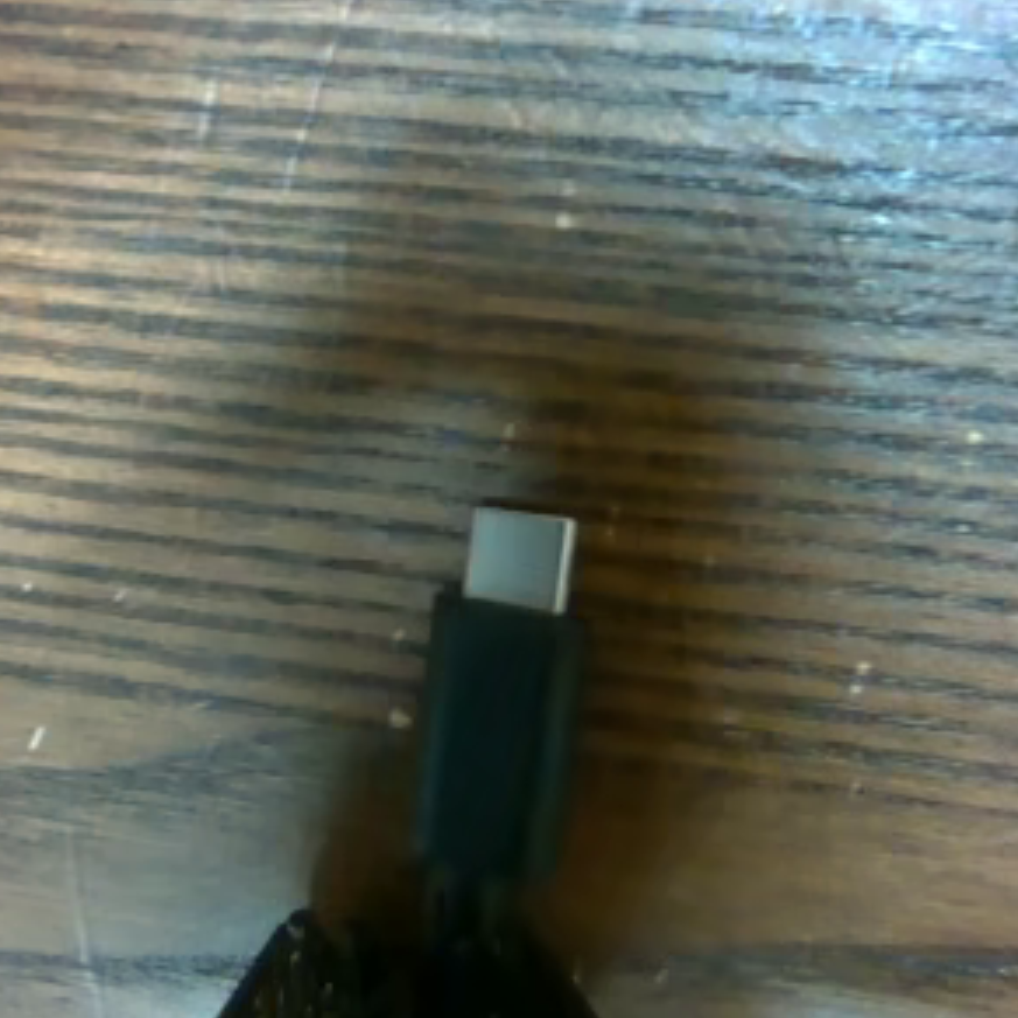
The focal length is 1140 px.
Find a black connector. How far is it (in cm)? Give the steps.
Pixel: (502, 687)
Edge pixels: (481, 887), (522, 512)
Apparent span = sqrt((522 - 481)**2 + (887 - 512)**2) = 377 px
Actual span ~ 2.9 cm
Depth = focal length * actual span / apparent span = 1140 * 2.9 / 377 = 8.8 cm
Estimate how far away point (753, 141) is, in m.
0.082
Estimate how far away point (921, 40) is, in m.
0.079
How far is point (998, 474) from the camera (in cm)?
8.3
